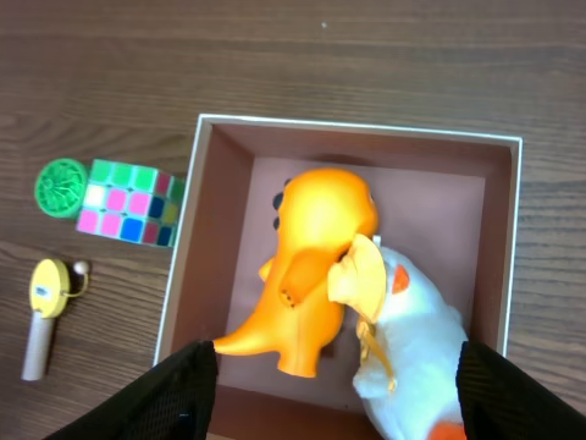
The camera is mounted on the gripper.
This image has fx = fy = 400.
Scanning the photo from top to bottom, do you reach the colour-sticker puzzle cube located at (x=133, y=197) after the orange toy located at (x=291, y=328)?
no
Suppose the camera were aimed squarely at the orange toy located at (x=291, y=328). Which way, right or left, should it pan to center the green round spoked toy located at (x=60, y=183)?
left
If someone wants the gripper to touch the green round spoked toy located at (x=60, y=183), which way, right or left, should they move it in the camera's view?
left
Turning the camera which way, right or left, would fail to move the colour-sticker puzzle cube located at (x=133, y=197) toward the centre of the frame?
right
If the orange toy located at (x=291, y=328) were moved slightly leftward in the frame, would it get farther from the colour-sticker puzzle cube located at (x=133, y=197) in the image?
no
